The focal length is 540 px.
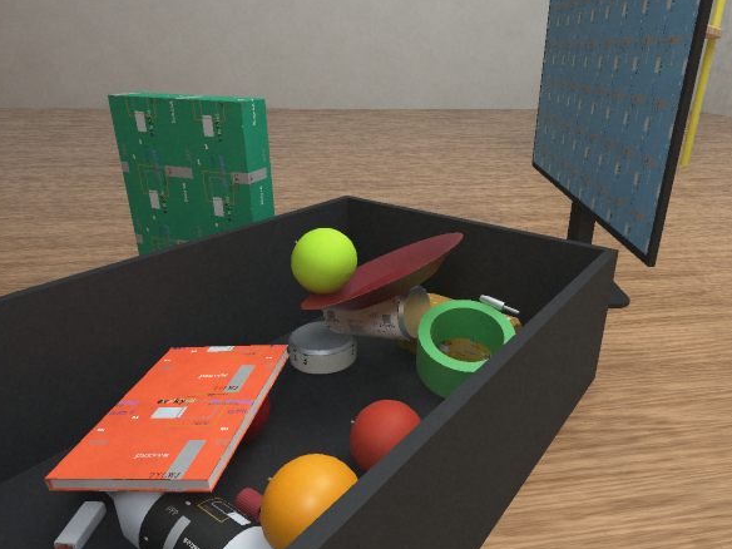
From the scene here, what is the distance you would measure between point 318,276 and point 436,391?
174 millimetres

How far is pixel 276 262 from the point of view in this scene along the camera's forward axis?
0.72 meters

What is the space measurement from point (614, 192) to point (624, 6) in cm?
23.6

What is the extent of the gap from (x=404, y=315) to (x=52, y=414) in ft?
1.17

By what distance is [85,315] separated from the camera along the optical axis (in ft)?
1.76

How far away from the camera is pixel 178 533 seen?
1.254 ft

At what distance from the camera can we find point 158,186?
2.473 feet

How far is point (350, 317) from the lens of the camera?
633 mm

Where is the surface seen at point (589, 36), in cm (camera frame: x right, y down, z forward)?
(34.2, -36.2, 80.3)

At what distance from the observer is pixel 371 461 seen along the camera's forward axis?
46.6cm

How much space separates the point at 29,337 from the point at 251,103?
0.36 m

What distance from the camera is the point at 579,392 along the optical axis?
23.34 inches

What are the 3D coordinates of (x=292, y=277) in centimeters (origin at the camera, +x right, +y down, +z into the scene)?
(-9.9, 0.5, 74.7)

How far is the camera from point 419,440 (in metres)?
0.30

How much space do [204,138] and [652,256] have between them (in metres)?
0.56

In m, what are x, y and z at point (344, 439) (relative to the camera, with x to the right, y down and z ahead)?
(-0.022, 0.170, 0.550)

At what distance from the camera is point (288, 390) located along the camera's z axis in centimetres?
63.5
